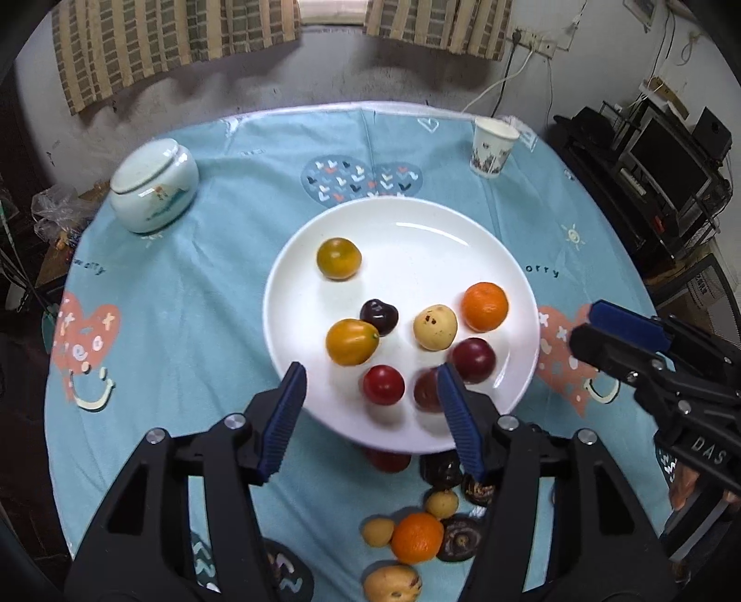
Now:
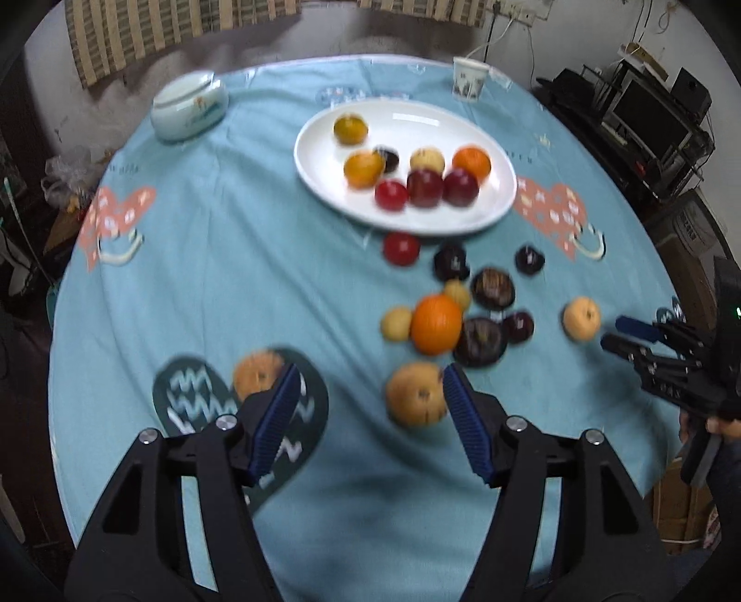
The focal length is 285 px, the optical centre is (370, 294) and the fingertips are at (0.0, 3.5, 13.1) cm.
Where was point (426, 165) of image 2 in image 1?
[435, 338]
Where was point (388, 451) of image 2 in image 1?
out of view
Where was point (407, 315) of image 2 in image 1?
[387, 530]
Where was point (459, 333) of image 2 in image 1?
[439, 546]
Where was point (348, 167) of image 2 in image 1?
[331, 341]
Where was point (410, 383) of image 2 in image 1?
[384, 588]
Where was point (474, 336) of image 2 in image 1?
[453, 541]
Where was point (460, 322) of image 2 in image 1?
[441, 536]
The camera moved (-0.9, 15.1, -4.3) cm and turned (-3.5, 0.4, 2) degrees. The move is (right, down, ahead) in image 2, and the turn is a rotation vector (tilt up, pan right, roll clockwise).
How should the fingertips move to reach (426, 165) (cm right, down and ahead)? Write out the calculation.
In image 1: (435, 338)
Lens distortion: too large to triangulate
Estimated depth ≈ 27.0 cm
Right of the camera ≈ 5.8 cm
Down from the camera ≈ -13.4 cm
From the fingertips = (right, down, depth) - fingertips = (5.8, -13.4, 27.0) - (0.0, 3.5, 13.1) = (5.8, -16.9, 13.9) cm
Is that point where the fingertips would close? no
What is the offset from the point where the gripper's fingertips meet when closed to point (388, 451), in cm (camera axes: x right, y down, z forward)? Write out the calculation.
In image 1: out of view, so can't triangulate
Estimated depth ≈ 18.1 cm
Right of the camera ≈ 1.3 cm
Down from the camera ≈ 11.2 cm
From the fingertips = (right, down, depth) - fingertips = (1.3, 11.2, 18.1) - (0.0, 3.5, 13.1) = (1.3, 7.7, 5.0) cm
Is that point where the fingertips would close? no
